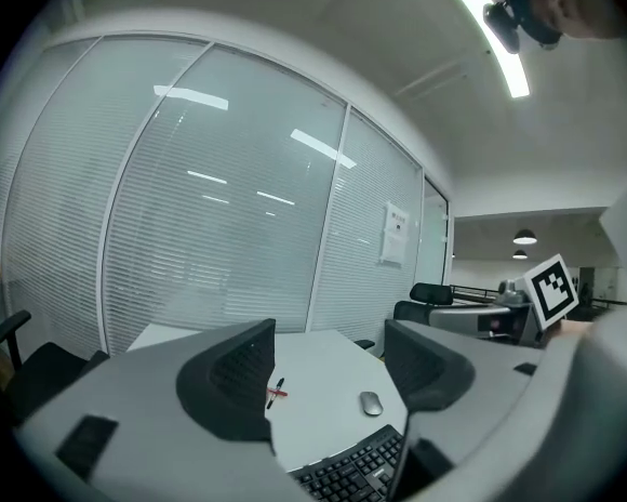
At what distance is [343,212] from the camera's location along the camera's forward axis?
978mm

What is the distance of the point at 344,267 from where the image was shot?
99.8 centimetres

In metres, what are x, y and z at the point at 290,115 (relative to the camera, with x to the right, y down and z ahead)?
(-0.151, -0.790, 0.779)

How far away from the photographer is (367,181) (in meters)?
1.07

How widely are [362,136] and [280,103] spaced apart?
0.64 meters

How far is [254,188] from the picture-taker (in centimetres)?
73.7

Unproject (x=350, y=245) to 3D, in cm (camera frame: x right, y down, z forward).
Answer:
(23.7, -3.7, 101.7)

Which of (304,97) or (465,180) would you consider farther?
(465,180)

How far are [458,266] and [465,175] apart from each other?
15.536 feet

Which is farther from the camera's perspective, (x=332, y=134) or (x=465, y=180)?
(x=465, y=180)

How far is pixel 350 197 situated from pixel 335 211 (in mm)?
161

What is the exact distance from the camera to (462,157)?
1.80 meters

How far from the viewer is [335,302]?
3.206 feet

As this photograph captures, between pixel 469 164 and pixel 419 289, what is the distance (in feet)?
7.68

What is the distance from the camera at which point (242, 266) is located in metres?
0.73

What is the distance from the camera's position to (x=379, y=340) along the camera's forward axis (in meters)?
1.21

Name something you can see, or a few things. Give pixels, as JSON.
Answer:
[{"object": "keyboard", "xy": [348, 474]}, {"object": "grey mouse", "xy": [371, 404]}]

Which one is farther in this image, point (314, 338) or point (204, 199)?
point (314, 338)
